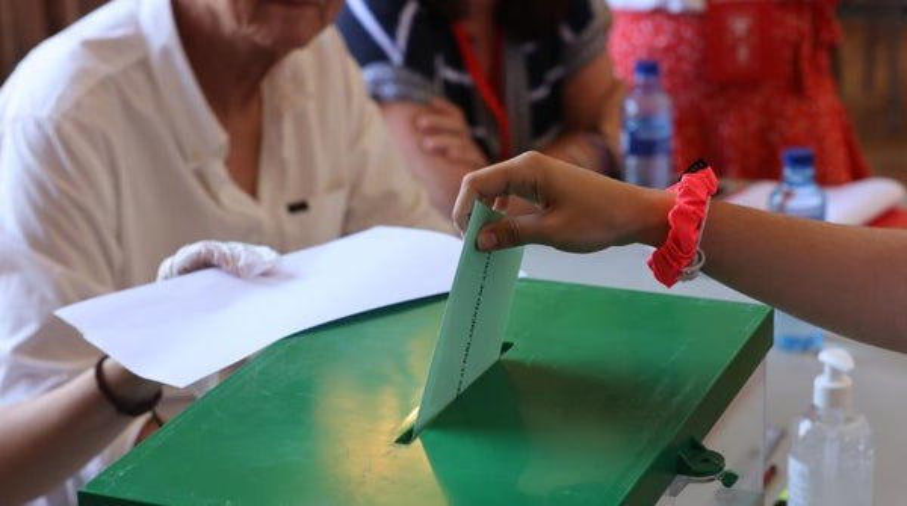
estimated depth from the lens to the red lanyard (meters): 2.37
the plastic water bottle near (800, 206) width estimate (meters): 0.06
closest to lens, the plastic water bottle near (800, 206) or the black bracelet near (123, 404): black bracelet
